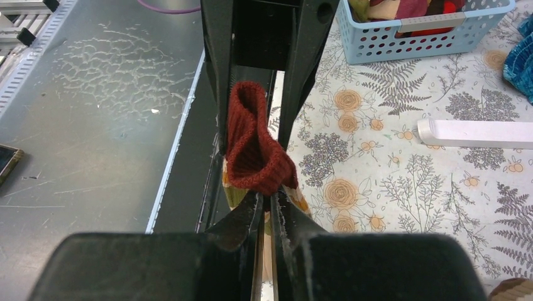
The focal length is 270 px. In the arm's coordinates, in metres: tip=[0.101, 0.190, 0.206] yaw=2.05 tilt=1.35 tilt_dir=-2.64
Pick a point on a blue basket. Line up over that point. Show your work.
Blue basket: at (371, 43)
Where the gripper would land: (267, 186)
Error right in the picture: about 0.132 m
Error up in the picture: about 0.269 m
Picture right, in the arm's axes = (cos(yaw), sin(yaw)) = (cos(2.05), sin(2.05)) = (-0.461, 0.887)
Picture up, in the arm's axes = (-sin(yaw), cos(yaw)) = (-0.887, -0.461)
Move = error right * picture right + error up * picture up = 0.132 * (-0.461, 0.887) + 0.269 * (-0.887, -0.461) = (-0.299, -0.007) m
Goal = tip + move = (0.101, 0.190) + (-0.299, -0.007) = (-0.198, 0.183) m
Distance to move = sqrt((-0.299)^2 + (-0.007)^2) = 0.299 m
Already lined up (within 0.02 m)? 0.299 >= 0.02, so no
